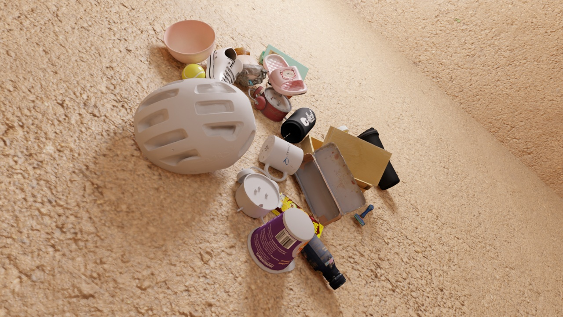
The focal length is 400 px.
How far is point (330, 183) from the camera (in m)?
1.115
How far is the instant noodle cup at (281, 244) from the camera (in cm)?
91.3
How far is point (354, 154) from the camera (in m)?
1.226
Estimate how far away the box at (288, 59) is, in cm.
152.9
